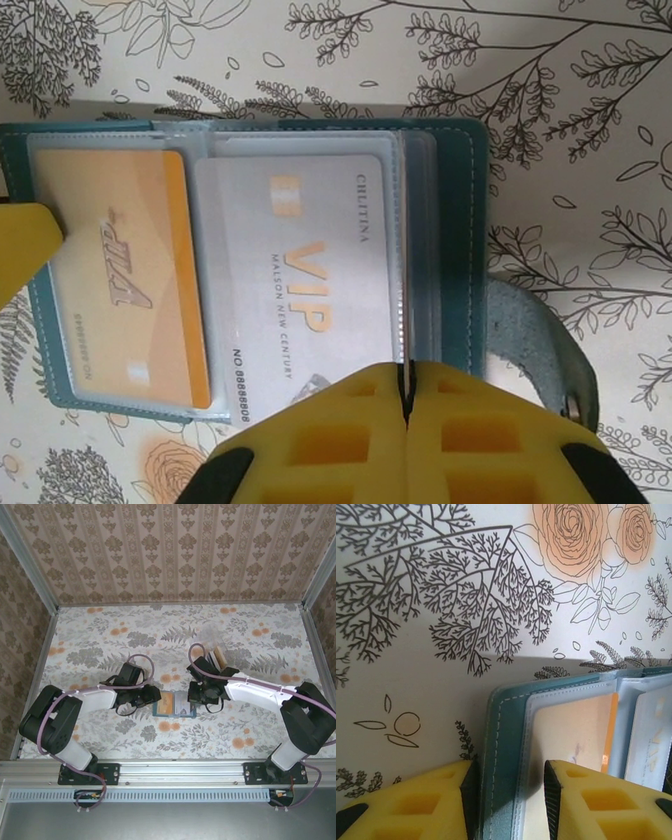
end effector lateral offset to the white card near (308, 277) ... 26 mm to the left
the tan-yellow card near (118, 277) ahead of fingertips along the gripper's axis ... 64 mm
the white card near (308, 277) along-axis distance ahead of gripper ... 44 mm
